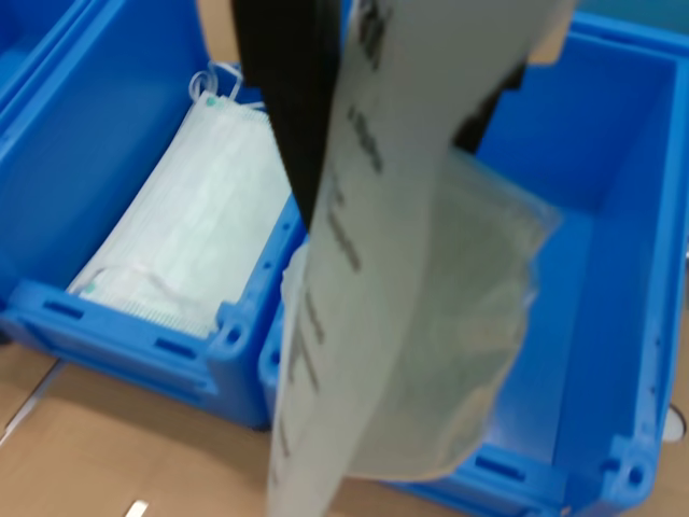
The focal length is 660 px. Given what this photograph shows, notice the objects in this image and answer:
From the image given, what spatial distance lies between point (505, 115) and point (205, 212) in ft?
0.622

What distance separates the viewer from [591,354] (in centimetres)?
33.3

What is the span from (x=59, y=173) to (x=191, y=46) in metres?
0.142

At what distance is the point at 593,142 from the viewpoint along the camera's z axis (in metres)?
0.393

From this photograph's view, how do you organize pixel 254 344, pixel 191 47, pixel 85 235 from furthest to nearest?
pixel 191 47 > pixel 85 235 > pixel 254 344

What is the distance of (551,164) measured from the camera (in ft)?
1.365

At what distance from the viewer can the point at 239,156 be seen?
16.91 inches

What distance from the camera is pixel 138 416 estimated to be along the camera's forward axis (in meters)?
0.354

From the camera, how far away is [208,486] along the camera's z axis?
0.333 metres

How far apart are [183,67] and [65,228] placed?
0.140m

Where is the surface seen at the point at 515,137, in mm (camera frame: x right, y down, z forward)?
(103, -73, 408)

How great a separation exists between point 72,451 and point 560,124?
32.1cm

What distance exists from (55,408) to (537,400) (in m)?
0.258

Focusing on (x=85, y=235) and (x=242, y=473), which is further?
(x=85, y=235)

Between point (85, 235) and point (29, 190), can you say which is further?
point (85, 235)

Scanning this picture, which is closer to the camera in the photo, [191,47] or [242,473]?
[242,473]

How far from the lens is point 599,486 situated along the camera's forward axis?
239 millimetres

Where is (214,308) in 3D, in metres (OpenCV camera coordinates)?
(-0.074, 0.029, 0.369)

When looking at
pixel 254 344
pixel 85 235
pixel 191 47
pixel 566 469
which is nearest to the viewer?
pixel 254 344

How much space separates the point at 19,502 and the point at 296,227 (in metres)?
0.192

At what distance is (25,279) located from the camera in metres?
0.330

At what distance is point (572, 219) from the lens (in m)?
0.429

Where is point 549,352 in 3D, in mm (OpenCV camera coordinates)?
(115, 54, 379)
